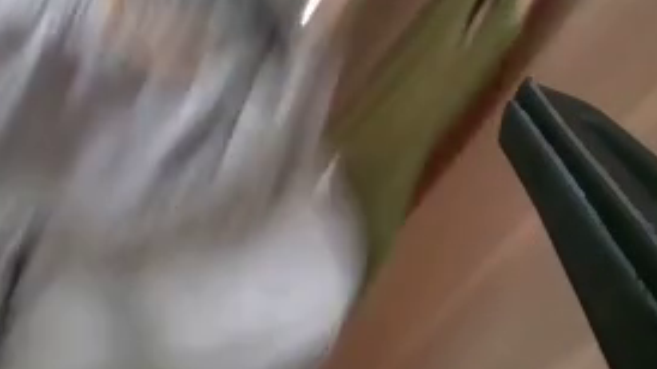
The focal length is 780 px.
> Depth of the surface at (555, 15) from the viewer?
23.8 inches
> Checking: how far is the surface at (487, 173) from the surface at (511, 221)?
1.8 inches
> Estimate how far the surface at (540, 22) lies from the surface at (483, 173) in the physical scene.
5.3 inches
